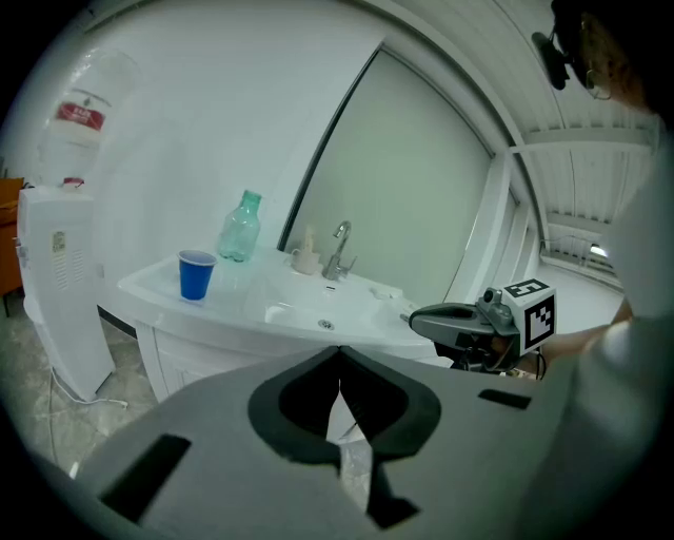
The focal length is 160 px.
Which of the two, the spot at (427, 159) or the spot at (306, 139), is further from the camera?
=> spot at (427, 159)
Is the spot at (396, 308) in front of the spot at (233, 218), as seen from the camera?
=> no
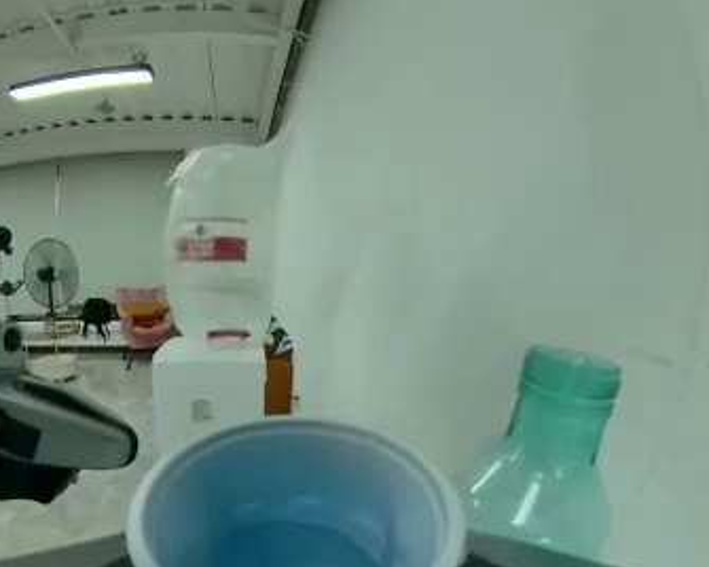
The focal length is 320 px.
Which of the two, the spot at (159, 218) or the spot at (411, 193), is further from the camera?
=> spot at (159, 218)
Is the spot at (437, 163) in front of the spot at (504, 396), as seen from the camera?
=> no
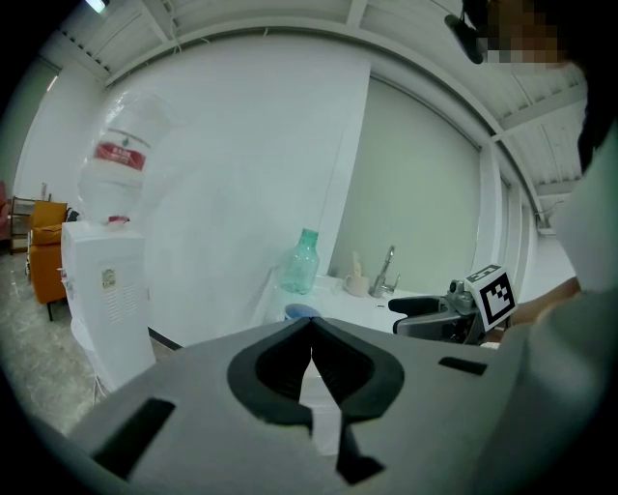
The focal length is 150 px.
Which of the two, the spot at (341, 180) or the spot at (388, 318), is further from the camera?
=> spot at (341, 180)
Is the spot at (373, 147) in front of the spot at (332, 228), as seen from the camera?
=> no
